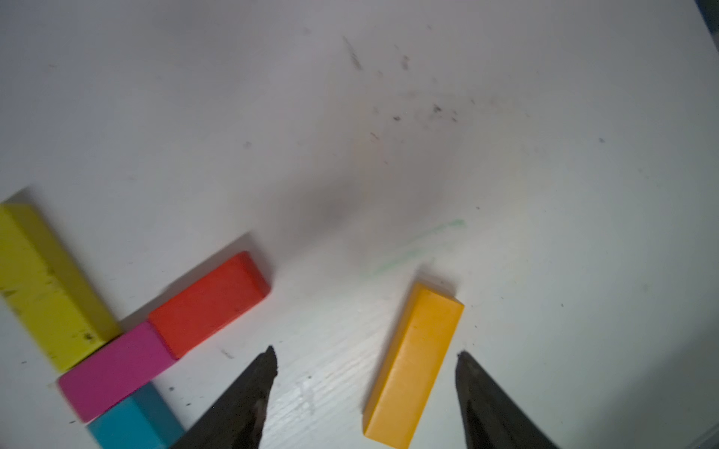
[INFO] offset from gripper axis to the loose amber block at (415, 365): right by 3.3 centimeters, down by 5.1 centimeters
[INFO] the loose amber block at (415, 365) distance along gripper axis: 3.7 centimeters
